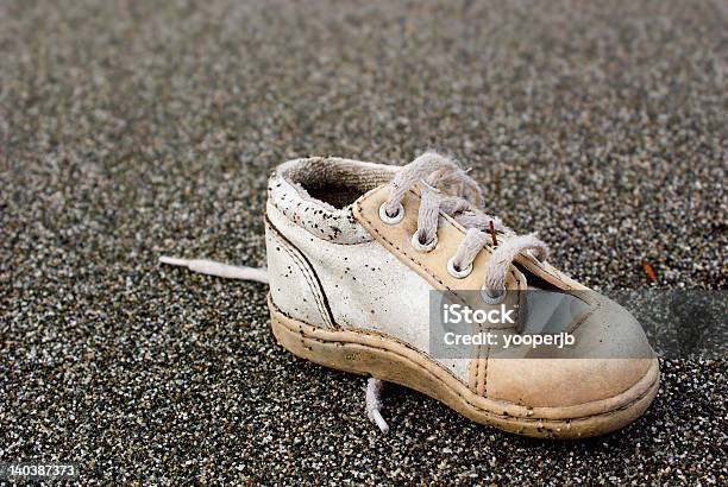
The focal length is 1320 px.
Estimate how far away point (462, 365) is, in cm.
40.0
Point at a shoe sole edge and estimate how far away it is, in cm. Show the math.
Location: (453, 389)
Edge pixels: (275, 335), (632, 421)
Span in pixels = √((632 - 275)² + (421 - 335)²) = 367 px
True span ≈ 11.4 cm
Distance = focal length × true span / span in pixels = 1320 × 11.4 / 367 = 41.0 cm
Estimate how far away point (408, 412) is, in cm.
41.7
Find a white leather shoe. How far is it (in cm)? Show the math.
Location: (391, 284)
Edge pixels: (267, 209), (648, 402)
Span in pixels = √((648 - 267)² + (402 - 209)²) = 427 px
True span ≈ 13.1 cm
Distance = focal length × true span / span in pixels = 1320 × 13.1 / 427 = 40.5 cm
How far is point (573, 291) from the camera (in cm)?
40.8
